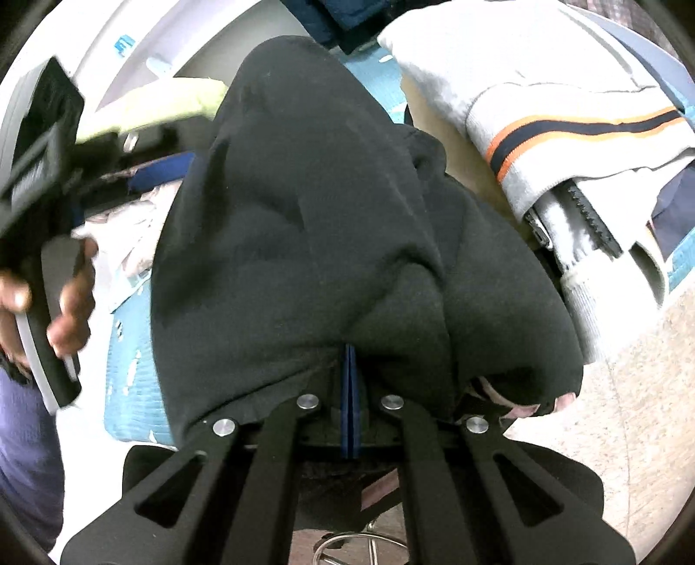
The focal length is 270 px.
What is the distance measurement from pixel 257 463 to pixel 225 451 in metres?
0.012

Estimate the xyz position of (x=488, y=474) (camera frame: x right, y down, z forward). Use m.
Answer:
(0.035, 0.048, 0.049)

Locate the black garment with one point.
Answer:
(303, 217)

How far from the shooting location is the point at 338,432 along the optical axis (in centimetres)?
7.4

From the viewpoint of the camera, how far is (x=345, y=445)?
69 mm

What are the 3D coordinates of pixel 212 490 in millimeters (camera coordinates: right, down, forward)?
(-32, 49, 44)

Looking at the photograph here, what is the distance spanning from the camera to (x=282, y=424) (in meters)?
0.071

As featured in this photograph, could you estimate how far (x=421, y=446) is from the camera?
6.1 centimetres

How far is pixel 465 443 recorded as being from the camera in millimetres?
63

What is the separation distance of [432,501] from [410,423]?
0.098ft

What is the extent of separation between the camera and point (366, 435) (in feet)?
0.238

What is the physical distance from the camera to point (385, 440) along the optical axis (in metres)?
0.071

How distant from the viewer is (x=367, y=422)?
7.7 centimetres
